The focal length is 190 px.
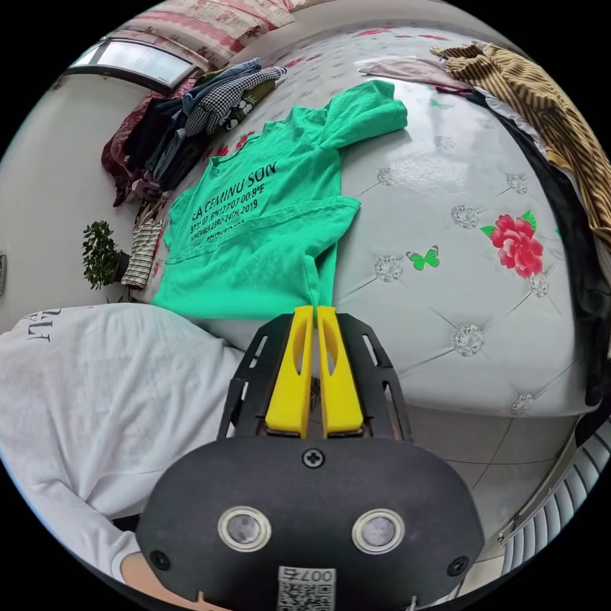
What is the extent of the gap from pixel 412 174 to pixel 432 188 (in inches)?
1.40

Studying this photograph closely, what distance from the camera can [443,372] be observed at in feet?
0.52

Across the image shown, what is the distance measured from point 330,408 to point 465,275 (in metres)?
0.20

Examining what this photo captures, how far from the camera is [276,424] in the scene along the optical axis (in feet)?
0.19

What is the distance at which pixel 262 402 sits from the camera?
6.4 centimetres

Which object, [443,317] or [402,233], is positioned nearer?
[443,317]

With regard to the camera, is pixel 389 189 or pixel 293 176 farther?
pixel 293 176

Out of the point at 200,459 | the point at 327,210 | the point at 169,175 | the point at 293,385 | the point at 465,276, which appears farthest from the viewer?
the point at 169,175

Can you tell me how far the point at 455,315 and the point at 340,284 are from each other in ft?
0.46

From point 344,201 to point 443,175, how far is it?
0.14 m

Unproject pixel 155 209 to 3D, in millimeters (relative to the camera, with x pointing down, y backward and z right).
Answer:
(-587, -842, -908)

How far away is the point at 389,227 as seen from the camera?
0.684 feet

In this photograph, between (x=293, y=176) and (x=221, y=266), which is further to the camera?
(x=221, y=266)

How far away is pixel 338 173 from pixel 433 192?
0.464 ft

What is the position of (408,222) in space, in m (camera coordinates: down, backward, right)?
(-0.101, -0.197, 0.124)

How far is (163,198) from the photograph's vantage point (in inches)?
30.81

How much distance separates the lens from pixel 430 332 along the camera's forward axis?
6.77 inches

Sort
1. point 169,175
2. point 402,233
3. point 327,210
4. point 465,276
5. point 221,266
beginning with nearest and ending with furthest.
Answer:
point 465,276 < point 402,233 < point 327,210 < point 221,266 < point 169,175

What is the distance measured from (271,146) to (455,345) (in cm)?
51.7

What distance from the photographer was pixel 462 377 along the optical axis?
0.15 m

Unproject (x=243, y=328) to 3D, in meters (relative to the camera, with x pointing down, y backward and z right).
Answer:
(0.037, -0.304, -0.104)

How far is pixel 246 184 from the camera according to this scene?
37.4 centimetres

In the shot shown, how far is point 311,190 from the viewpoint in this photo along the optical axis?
0.27 meters
